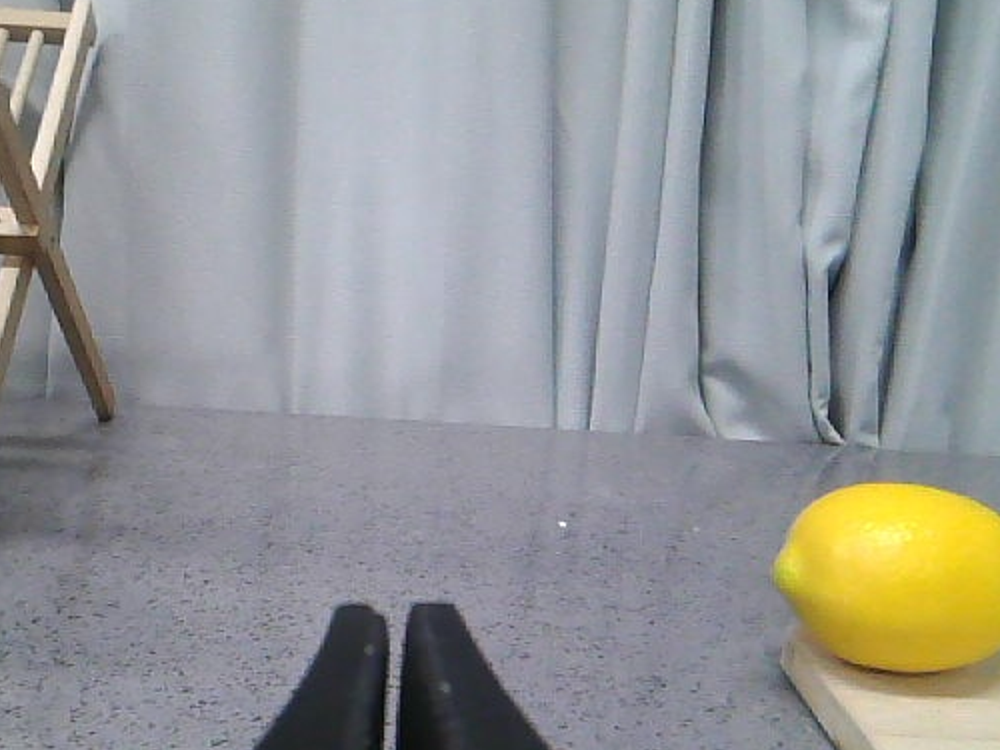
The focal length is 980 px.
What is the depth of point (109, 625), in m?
0.40
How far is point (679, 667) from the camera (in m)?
0.38
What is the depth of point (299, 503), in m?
0.55
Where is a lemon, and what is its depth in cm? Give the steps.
Position in the image: (905, 575)
Opposite edges: (905, 485), (905, 671)
Span in pixels = 671 - 485 = 186 px
Actual span ≈ 6.2 cm
Depth = focal length · actual span / span in pixels = 980 · 6.2 / 186 = 32.7 cm
